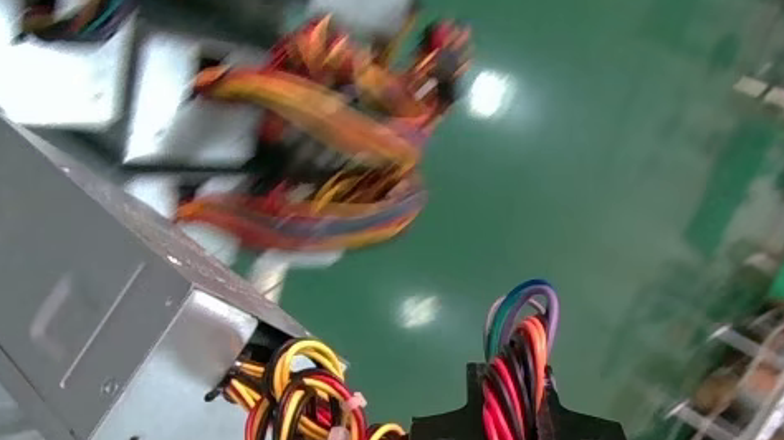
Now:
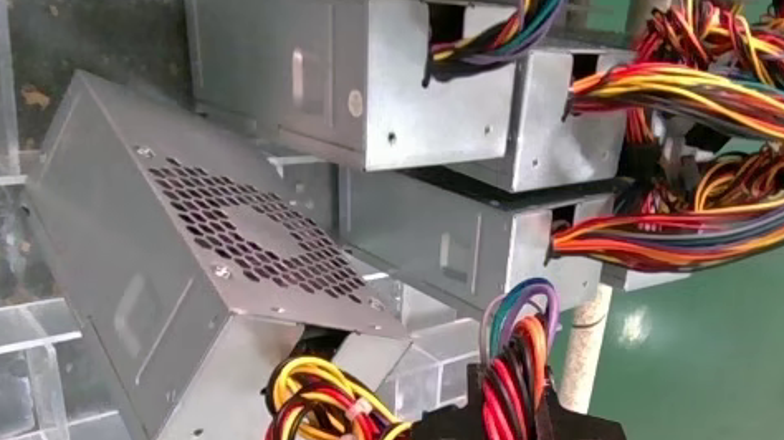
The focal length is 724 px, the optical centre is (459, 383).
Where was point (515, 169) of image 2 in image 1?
[130, 139]
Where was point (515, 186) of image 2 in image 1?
[130, 153]
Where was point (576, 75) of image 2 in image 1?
[202, 67]
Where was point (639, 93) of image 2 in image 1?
[251, 96]
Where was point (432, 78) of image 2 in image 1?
[28, 41]
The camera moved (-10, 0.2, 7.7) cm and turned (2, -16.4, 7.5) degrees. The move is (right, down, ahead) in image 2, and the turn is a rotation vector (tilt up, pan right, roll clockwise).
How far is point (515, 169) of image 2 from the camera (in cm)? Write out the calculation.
Same point in image 1: (130, 139)
Lens distortion: small
With the camera's turn undone = (130, 139) rotated by (-2, 16.4, -7.5) degrees = (334, 214)
Disparity in x = 334 − 515 = -181 px
Pixels from centre = 334 − 459 = -125 px
Depth = (focal length × move right − pixels from centre × move ahead) / disparity = (724 × (-10) − (-125) × 7.7) / (-181) = (-7240 − (-962.5)) / (-181) = -6277.5 / (-181) = 34.7 cm
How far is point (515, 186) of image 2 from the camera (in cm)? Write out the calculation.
Same point in image 1: (130, 153)
Lens distortion: small
With the camera's turn undone = (130, 153) rotated by (-2, 16.4, -7.5) degrees = (336, 227)
Disparity in x = 336 − 515 = -179 px
Pixels from centre = 336 − 459 = -123 px
Depth = (focal length × move right − pixels from centre × move ahead) / disparity = (724 × (-10) − (-123) × 7.7) / (-179) = (-7240 − (-947.1)) / (-179) = -6292.9 / (-179) = 35.2 cm
